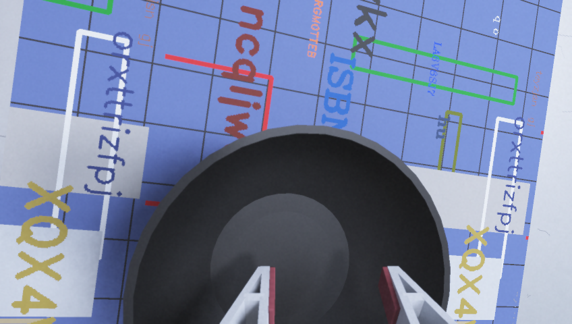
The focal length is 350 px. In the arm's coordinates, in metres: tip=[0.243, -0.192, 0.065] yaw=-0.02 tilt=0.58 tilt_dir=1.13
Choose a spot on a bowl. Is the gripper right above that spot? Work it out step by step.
Bowl: pixel (291, 225)
Where the gripper would land: (298, 248)
Offset right in the picture ≈ -0.003 m
Offset up in the picture ≈ 0.011 m
Picture right, in the arm's axes = (cos(yaw), sin(yaw)) = (cos(-0.02), sin(-0.02)) = (1.000, -0.020)
Picture up, in the arm's axes = (-sin(yaw), cos(yaw)) = (0.020, 1.000)
Move = offset right * picture right + offset up * picture up = -0.003 * (1.000, -0.020) + 0.011 * (0.020, 1.000) = (-0.003, 0.011) m
Target = tip + move = (0.243, -0.192) + (-0.003, 0.011) = (0.240, -0.181) m
Length of the move = sqrt((-0.003)^2 + 0.011^2) = 0.011 m
Lined up (within 0.02 m)? 0.011 < 0.02, so yes
